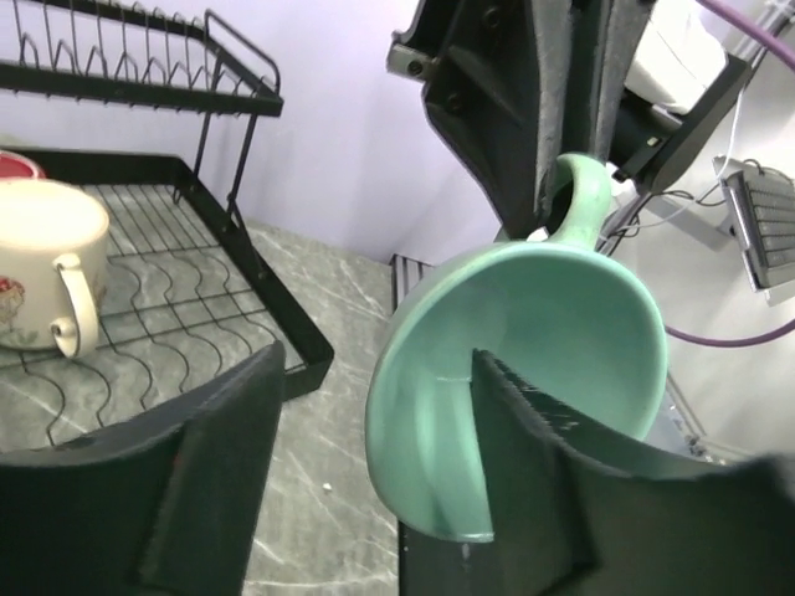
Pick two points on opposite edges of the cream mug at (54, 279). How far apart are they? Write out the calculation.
Physical size ≈ 14.7 cm
Endpoints: (54, 181), (54, 348)
Size in the image = 348 − 181 = 167 px
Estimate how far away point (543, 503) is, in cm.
7.7
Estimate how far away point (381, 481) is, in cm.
13.2
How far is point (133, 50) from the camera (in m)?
0.643
